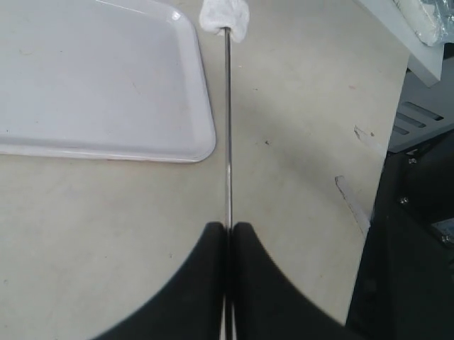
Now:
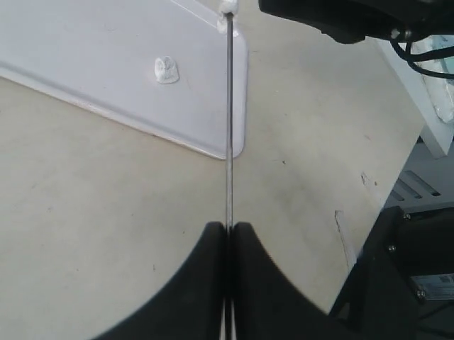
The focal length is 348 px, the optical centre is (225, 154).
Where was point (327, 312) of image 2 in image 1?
[351, 290]
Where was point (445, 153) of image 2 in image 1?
[438, 78]
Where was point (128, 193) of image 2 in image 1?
[95, 234]
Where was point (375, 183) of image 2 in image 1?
[372, 134]
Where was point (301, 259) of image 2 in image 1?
[309, 242]
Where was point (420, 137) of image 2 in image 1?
[408, 69]
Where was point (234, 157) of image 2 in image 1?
[209, 155]
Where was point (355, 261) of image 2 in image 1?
[369, 225]
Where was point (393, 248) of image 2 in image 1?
[405, 200]
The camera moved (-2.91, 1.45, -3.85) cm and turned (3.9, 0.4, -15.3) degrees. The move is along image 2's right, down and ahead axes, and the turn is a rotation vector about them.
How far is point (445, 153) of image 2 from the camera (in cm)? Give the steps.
Same point in image 1: (438, 78)
Lens distortion: small
Without the rotation = (438, 78) rotated by (-3.9, -0.4, 15.3) degrees = (442, 160)
Disparity in y = 160 - 153 = 7 px, too small to triangulate
Depth by eye ~ 76.1 cm
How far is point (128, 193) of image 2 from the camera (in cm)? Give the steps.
Same point in image 1: (95, 234)
Lens distortion: small
Without the rotation = (95, 234) rotated by (-3.9, -0.4, 15.3) degrees = (70, 221)
Disparity in x = 70 - 128 = -58 px
Pixels from centre = 70 - 225 = -155 px
Depth = (focal length * move right - pixels from centre * move ahead) / disparity = (348 * (-2.91) - (-155) * (-3.85)) / (-58) = (-1012.68 - 596.75) / (-58) = -1609.43 / (-58) = 27.7 cm
